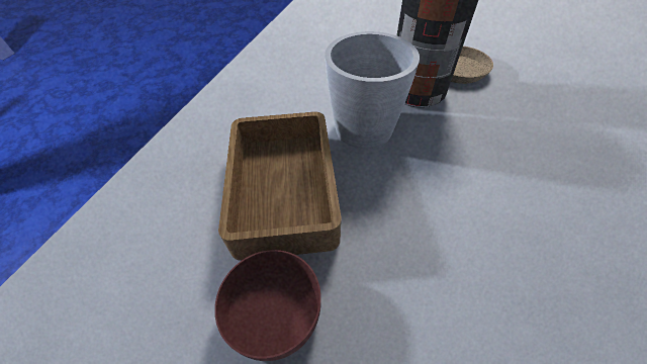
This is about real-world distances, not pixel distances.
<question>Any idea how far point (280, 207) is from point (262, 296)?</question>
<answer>74 mm</answer>
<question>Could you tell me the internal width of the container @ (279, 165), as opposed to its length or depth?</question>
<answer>76 mm</answer>
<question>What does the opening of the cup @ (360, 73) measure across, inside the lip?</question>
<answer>69 mm</answer>
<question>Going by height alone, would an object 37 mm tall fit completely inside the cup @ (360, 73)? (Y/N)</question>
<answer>Y</answer>
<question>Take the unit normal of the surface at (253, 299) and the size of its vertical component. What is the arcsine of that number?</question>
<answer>90 deg</answer>
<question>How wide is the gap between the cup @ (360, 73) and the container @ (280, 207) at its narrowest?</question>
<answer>10 mm</answer>
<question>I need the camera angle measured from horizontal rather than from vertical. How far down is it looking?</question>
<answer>52 deg</answer>
